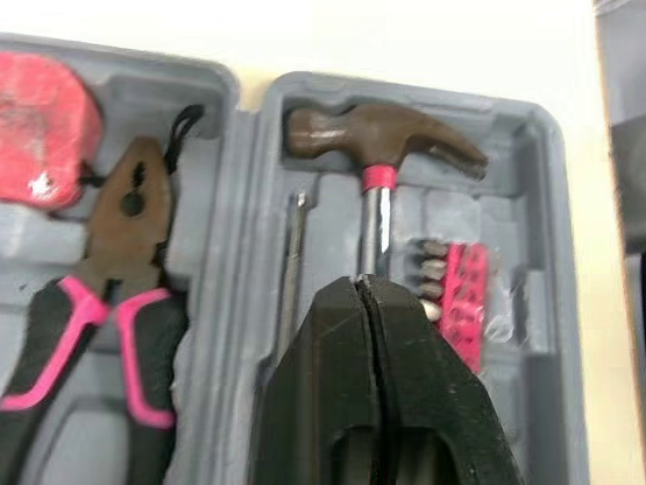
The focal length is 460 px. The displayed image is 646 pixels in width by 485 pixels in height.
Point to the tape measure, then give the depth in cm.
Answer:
[15,126], 15.8 cm

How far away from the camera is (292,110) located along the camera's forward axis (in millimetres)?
180

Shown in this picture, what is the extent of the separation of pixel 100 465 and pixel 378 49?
0.646 feet

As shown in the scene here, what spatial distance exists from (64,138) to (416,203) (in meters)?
0.128

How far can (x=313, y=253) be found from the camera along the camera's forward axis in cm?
16.2

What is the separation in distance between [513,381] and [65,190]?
0.561ft

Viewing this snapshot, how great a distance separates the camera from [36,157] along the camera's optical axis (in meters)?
0.157

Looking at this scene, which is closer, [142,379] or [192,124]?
[142,379]

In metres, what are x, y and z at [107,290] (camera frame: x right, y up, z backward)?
(-0.072, -0.016, -0.150)

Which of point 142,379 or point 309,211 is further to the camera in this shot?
point 309,211

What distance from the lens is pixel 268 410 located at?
0.060 meters

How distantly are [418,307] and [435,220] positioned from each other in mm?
97

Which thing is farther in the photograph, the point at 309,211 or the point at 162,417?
the point at 309,211

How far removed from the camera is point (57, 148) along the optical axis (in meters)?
0.159

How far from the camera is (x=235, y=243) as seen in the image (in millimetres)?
158

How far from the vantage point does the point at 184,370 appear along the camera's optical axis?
0.144 metres

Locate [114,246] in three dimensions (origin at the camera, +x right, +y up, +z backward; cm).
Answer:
(-7.0, -0.1, -15.3)

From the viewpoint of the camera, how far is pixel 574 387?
0.154 metres
